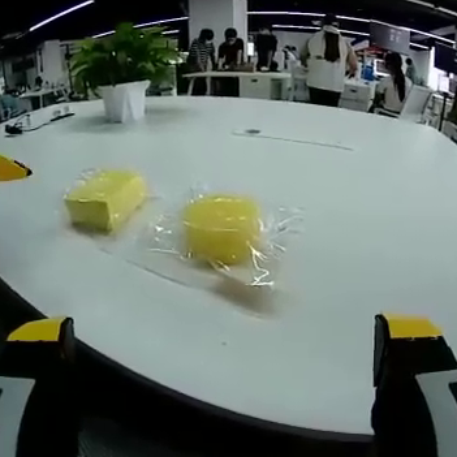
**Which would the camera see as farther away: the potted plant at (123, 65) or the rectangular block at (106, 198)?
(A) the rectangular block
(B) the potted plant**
B

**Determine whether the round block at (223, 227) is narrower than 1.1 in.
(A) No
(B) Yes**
A

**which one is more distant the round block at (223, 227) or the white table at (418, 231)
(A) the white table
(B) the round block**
A

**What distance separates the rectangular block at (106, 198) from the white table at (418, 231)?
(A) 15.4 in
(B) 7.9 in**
A

